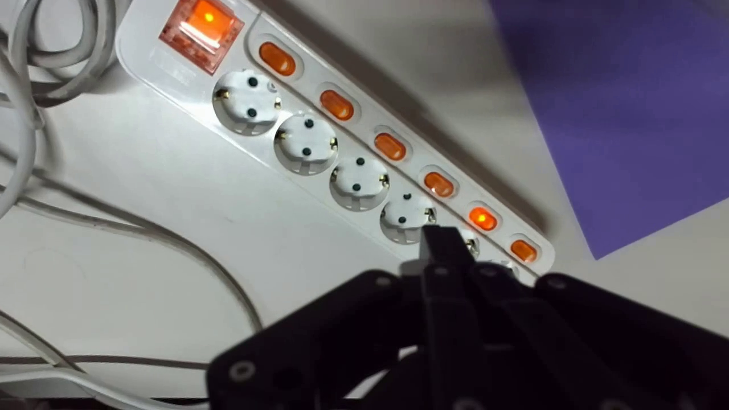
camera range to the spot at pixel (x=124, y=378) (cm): 38.4
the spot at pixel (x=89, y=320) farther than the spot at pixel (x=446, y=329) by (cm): 26.2
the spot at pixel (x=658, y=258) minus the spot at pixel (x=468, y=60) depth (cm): 8.2
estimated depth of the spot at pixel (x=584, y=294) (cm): 11.5
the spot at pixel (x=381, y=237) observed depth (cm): 28.7
